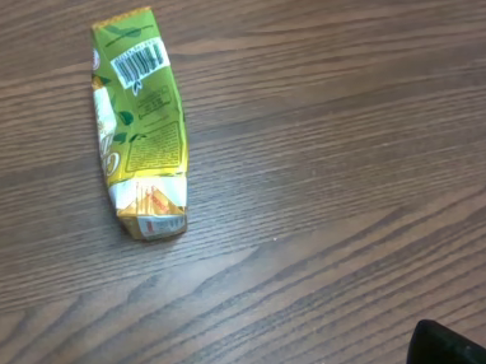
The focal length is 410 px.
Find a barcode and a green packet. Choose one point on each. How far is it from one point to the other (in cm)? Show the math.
Barcode: at (144, 57), depth ≈ 23.9 cm
Green packet: at (138, 102), depth ≈ 24.0 cm
Gap in the image plane ≈ 2.6 cm
Depth gap = 24.0 − 23.9 = 0.1 cm
Total distance = √(gap in the image plane² + depth gap²) = √(2.6² + 0.1²) = 2.6 cm
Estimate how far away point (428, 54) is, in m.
0.324
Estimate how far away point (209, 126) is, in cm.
29.7
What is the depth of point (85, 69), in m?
0.305
